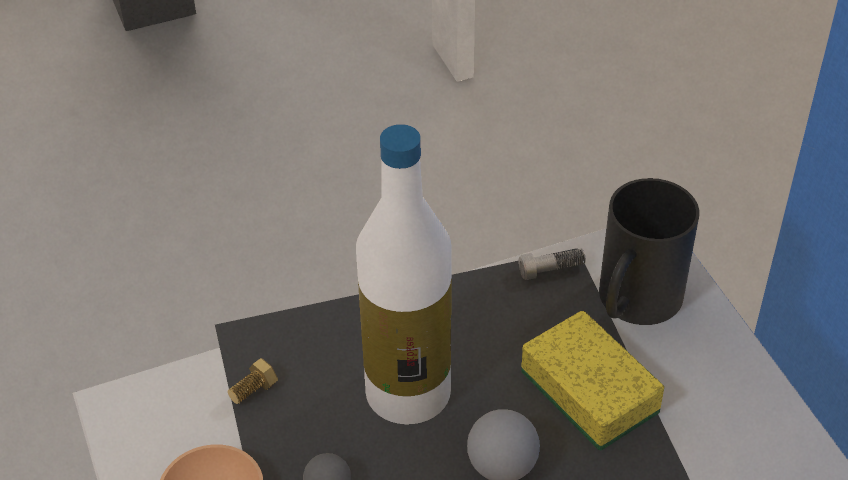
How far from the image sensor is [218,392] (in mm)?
1227

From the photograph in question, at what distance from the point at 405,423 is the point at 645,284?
0.25m

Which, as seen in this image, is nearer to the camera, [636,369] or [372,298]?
[372,298]

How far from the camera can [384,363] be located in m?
1.15

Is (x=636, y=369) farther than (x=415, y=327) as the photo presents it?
Yes

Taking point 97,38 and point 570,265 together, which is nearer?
point 570,265

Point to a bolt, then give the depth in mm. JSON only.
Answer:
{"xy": [253, 381], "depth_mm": 1212}

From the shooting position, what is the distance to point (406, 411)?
118.7 cm

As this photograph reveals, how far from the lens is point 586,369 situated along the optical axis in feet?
3.91

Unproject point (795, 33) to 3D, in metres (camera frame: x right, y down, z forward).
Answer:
(0.778, -0.432, 2.879)

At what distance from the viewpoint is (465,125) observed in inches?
105.90

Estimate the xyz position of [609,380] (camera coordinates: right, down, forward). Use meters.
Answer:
(0.160, 0.121, 1.184)

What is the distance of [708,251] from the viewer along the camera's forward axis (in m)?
2.45

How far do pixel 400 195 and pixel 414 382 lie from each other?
0.20m

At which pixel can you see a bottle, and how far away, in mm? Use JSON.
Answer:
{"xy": [404, 291], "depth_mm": 1075}

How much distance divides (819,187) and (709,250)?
1.05m

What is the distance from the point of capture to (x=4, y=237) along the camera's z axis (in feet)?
8.18

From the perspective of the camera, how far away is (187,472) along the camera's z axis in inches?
45.40

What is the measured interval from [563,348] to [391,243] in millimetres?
232
